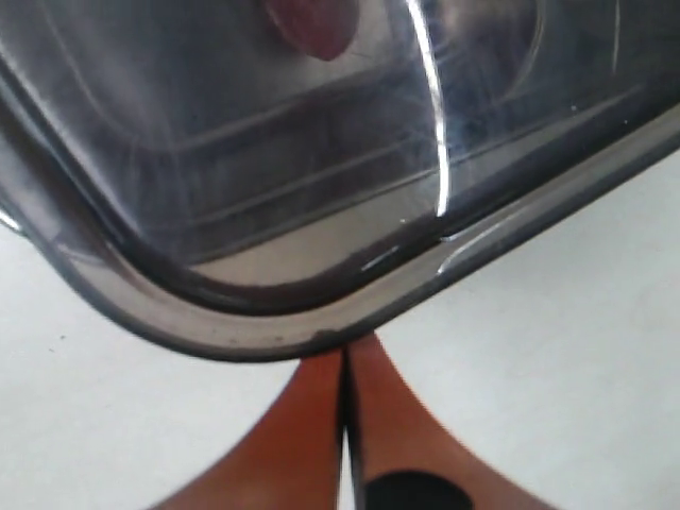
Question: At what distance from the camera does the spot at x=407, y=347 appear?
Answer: Depth: 8.2 inches.

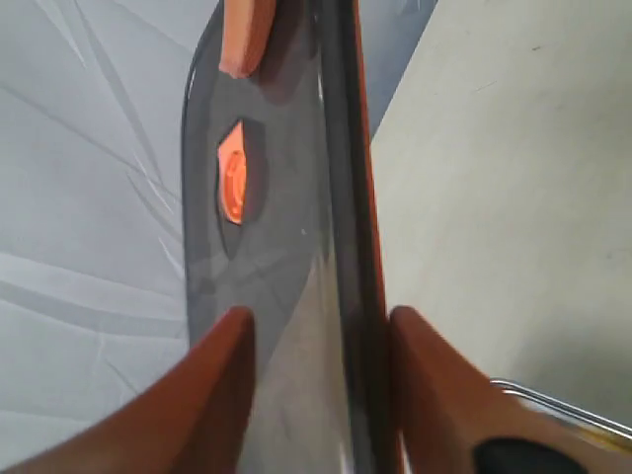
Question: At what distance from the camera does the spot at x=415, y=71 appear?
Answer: Depth: 25.2 inches.

